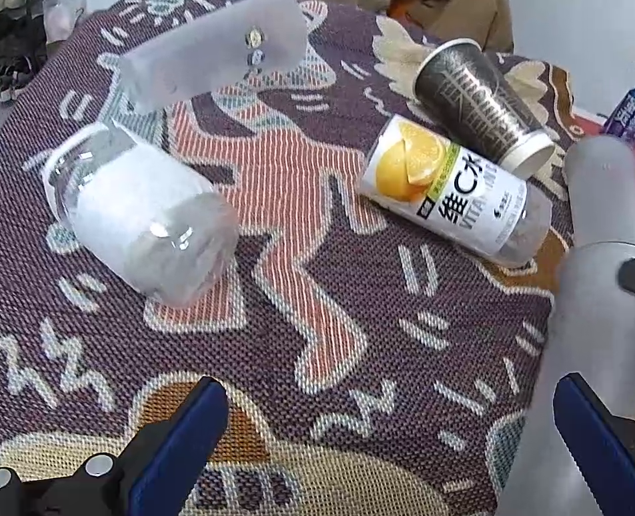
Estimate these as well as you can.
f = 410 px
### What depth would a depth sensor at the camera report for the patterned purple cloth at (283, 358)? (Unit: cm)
21.3 centimeters.

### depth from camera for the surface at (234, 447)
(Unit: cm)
18.1 centimeters.

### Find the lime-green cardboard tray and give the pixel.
Lime-green cardboard tray not found.

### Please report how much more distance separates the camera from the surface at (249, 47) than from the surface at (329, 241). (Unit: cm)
4.1 centimeters.

